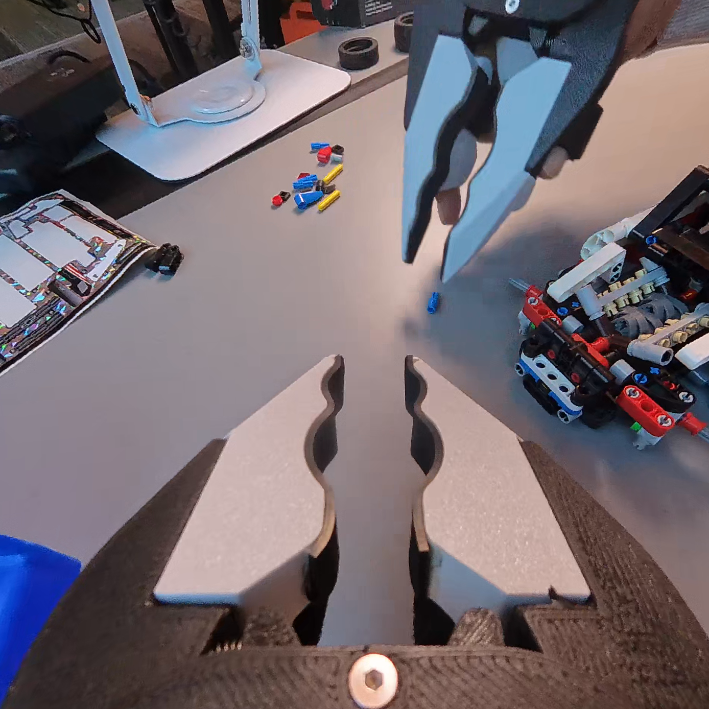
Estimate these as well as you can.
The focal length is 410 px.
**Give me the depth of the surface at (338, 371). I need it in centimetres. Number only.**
12.5

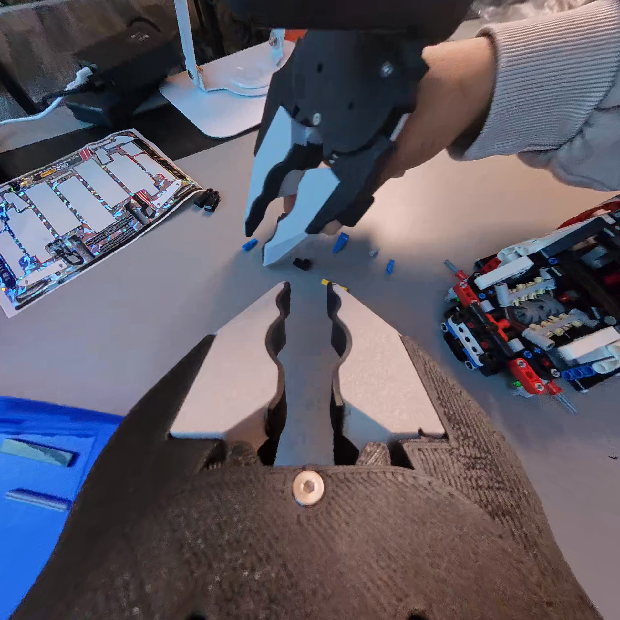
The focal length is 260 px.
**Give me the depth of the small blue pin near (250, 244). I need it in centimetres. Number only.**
24.2

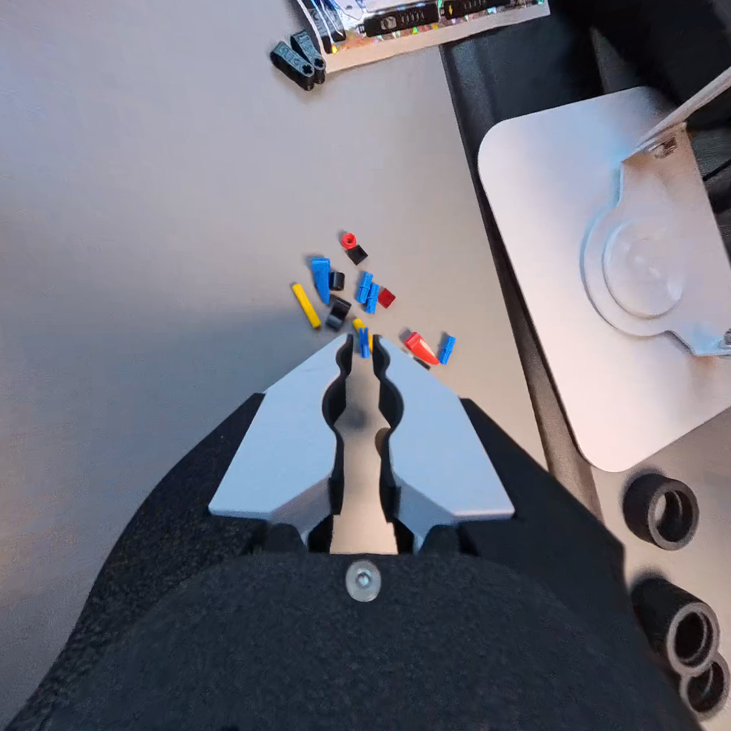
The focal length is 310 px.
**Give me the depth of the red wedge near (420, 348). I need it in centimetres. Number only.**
16.3

